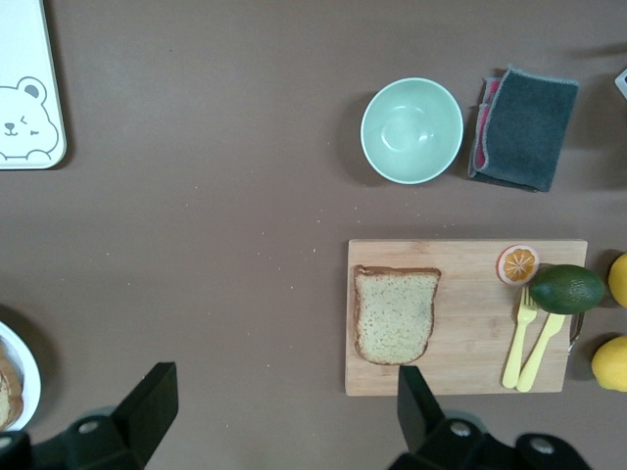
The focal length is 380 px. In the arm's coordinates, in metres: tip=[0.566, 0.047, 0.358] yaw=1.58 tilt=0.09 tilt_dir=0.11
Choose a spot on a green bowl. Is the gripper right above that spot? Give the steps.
Green bowl: at (412, 122)
Going straight down, the gripper lands at: (302, 227)
Error right in the image ≈ 0.139 m
Error up in the image ≈ 0.133 m
Image right, in the arm's axes = (cos(yaw), sin(yaw)) = (cos(1.58), sin(1.58)) = (-0.009, 1.000)
Image up, in the arm's axes = (-sin(yaw), cos(yaw)) = (-1.000, -0.009)
Move = error right · image right + error up · image up = 0.139 · (-0.009, 1.000) + 0.133 · (-1.000, -0.009) = (-0.134, 0.138) m
New position = tip + move = (0.566, 0.047) + (-0.134, 0.138) = (0.432, 0.185) m
Length of the move = √((-0.134)² + 0.138²) = 0.192 m
Lined up (within 0.02 m)? 0.192 ≥ 0.02, so no
